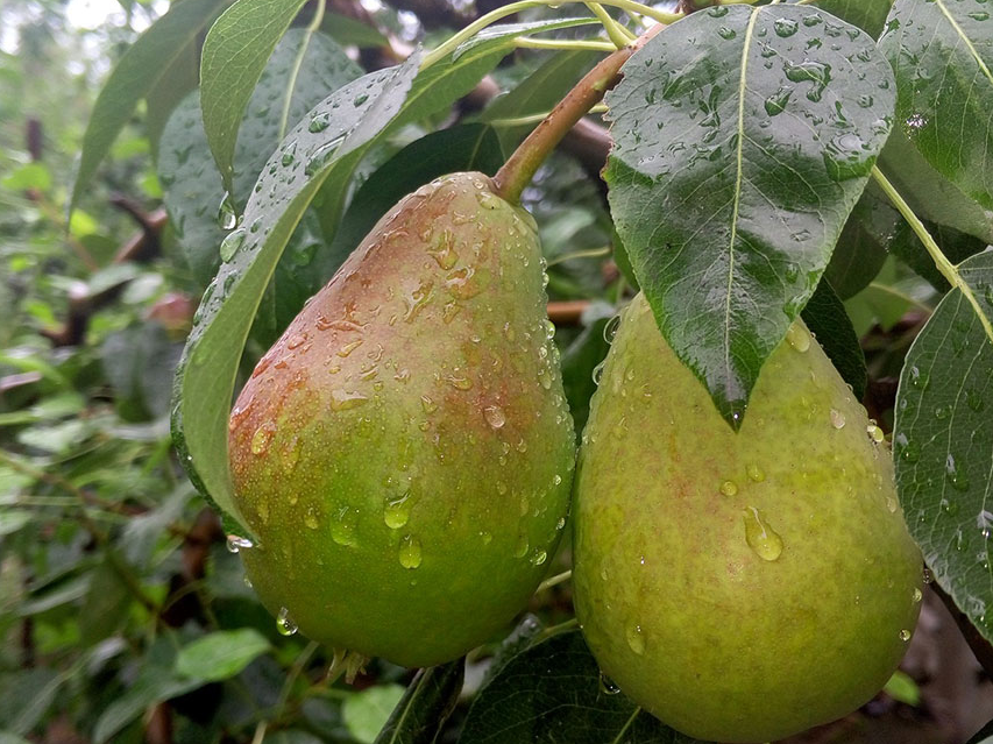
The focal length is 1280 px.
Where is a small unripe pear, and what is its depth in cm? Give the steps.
Pixel: (411, 438)
Edge pixels: (360, 652), (472, 172)
Span in pixels = sqrt((472 - 360)**2 + (652 - 172)**2) = 493 px
Actual span ~ 8.2 cm
Depth = focal length * actual span / span in pixels = 1280 * 8.2 / 493 = 21.3 cm
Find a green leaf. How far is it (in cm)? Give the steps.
Pixel: (256, 264)
Edge pixels: (182, 455), (410, 59)
Span in pixels = sqrt((410 - 182)**2 + (455 - 59)**2) = 457 px
Actual span ~ 7.0 cm
Depth = focal length * actual span / span in pixels = 1280 * 7.0 / 457 = 19.6 cm
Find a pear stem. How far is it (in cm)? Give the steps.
Pixel: (564, 120)
Edge pixels: (496, 192), (654, 22)
Span in pixels = sqrt((654 - 496)**2 + (192 - 22)**2) = 232 px
Actual span ~ 4.4 cm
Depth = focal length * actual span / span in pixels = 1280 * 4.4 / 232 = 24.3 cm
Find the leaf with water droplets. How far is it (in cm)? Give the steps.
Pixel: (742, 176)
Edge pixels: (717, 405), (779, 8)
Span in pixels = sqrt((779 - 717)**2 + (405 - 8)**2) = 402 px
Actual span ~ 5.6 cm
Depth = focal length * actual span / span in pixels = 1280 * 5.6 / 402 = 17.8 cm
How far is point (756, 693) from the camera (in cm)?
20.3
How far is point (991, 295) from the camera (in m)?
0.216
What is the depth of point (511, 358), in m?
0.222
